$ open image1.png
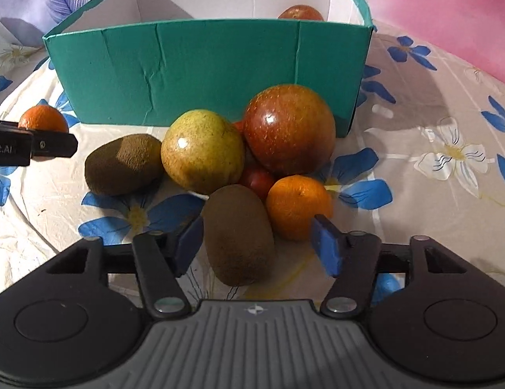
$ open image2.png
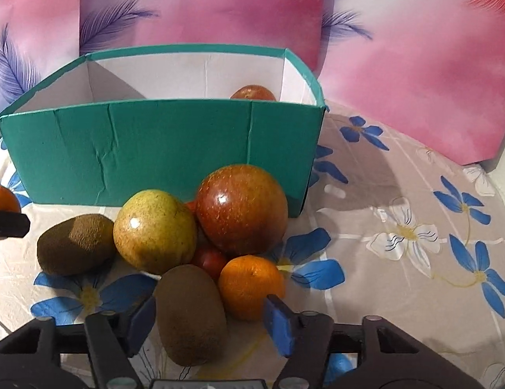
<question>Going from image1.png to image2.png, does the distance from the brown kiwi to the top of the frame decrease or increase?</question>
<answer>increase</answer>
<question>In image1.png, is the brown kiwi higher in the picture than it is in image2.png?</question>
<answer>yes</answer>
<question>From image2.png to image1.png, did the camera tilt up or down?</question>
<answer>down</answer>
